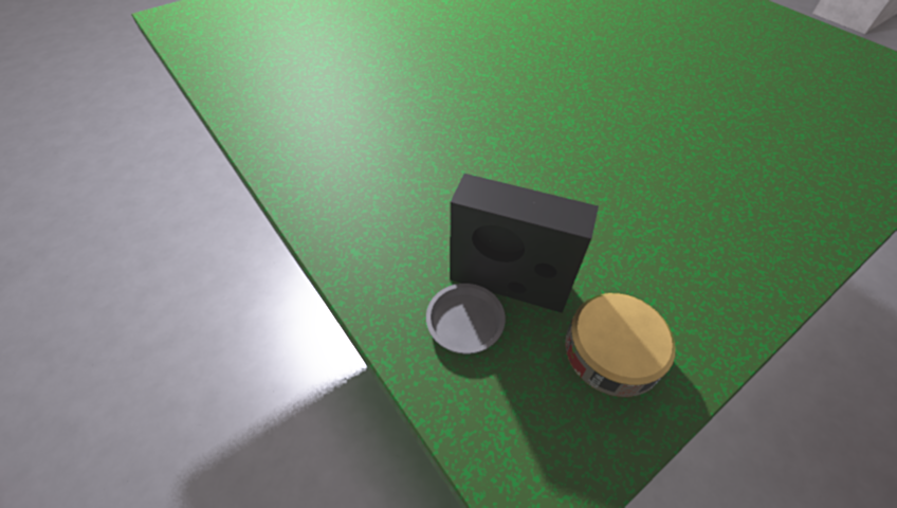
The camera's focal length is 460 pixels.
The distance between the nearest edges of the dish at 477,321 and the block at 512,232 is 4 millimeters.
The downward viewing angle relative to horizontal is 53 deg.
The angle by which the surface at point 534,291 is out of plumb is 0 deg.
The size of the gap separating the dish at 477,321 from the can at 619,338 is 56 millimeters.
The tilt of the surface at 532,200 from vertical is 90 deg.
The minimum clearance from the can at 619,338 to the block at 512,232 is 13 millimeters.
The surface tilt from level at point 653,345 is 0 deg.
